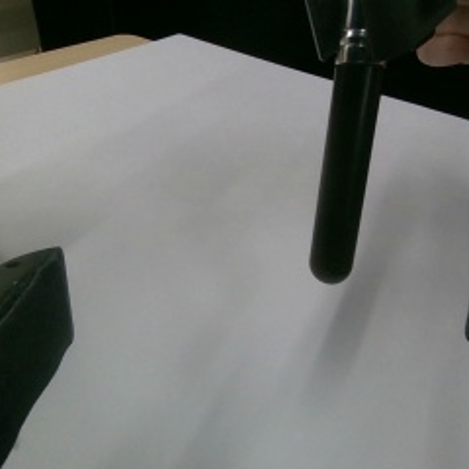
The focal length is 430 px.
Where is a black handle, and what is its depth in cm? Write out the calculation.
Pixel: (356, 81)
Edges: (330, 282), (360, 64)
Size in pixels = √((360 - 330)² + (282 - 64)²) = 220 px
Actual size ≈ 7.6 cm
Depth = focal length · actual size / size in pixels = 430 · 7.6 / 220 = 14.9 cm
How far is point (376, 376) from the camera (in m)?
0.206
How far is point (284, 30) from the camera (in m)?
1.016
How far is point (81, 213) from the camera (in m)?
0.274
